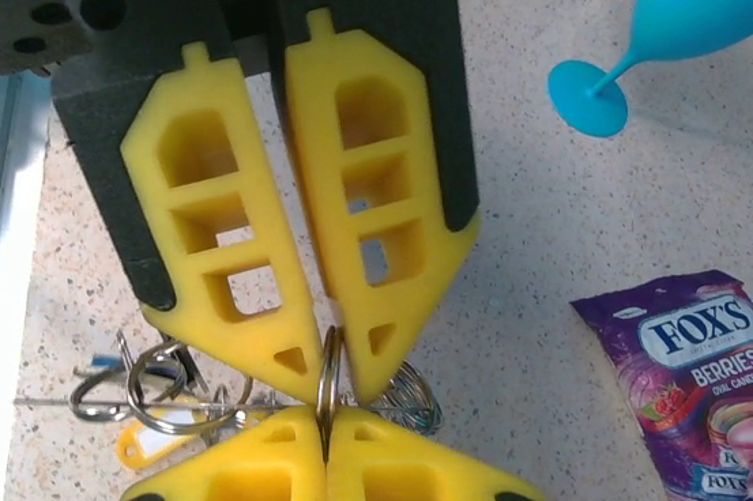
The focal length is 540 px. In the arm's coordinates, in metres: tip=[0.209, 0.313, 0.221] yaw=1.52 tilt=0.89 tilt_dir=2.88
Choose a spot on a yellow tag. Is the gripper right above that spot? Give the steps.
Yellow tag: pixel (147, 447)
Where the gripper would land: (225, 455)
Offset right in the picture ≈ -0.039 m
Offset up in the picture ≈ 0.003 m
Picture right, in the arm's axes = (cos(yaw), sin(yaw)) = (cos(1.52), sin(1.52)) = (0.051, 0.999)
Picture up, in the arm's axes = (-sin(yaw), cos(yaw)) = (-0.999, 0.051)
Move = offset right × picture right + offset up × picture up = -0.039 × (0.051, 0.999) + 0.003 × (-0.999, 0.051) = (-0.005, -0.039) m
Goal = tip + move = (0.209, 0.313) + (-0.005, -0.039) = (0.204, 0.274) m
Distance to move = √((-0.005)² + (-0.039)²) = 0.039 m
Lined up (within 0.02 m)? 0.039 ≥ 0.02, so no
